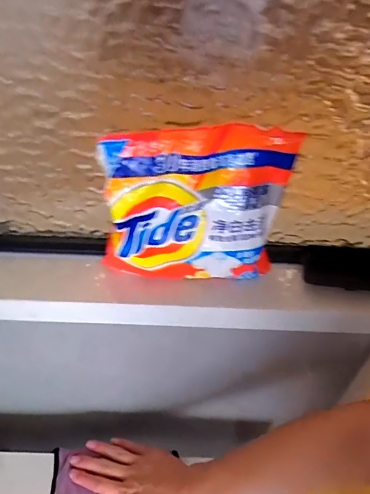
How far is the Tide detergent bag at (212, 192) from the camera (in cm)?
38.8
